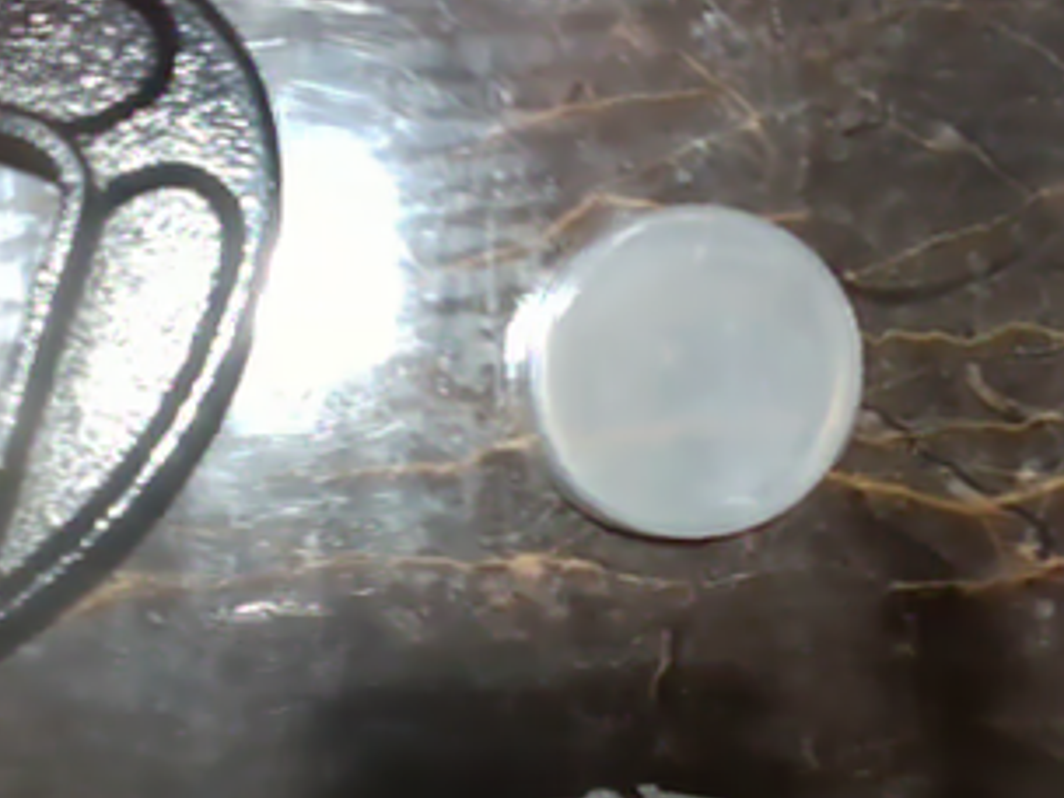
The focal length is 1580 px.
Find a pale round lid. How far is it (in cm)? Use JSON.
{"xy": [687, 334], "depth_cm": 30.5}
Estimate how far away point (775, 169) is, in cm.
32.0
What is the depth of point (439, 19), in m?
0.318
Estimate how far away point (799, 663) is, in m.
0.321
